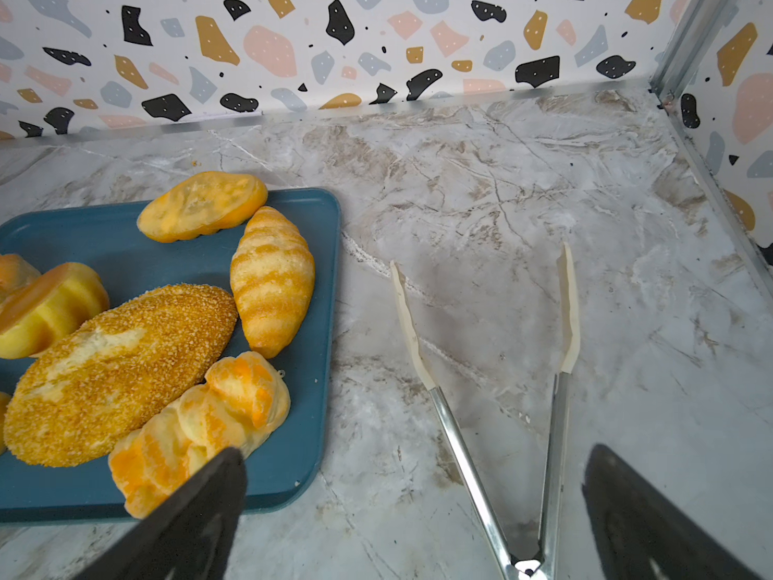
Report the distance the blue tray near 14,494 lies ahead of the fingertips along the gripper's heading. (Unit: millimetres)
Around 103 millimetres to go.
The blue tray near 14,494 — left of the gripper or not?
Yes.
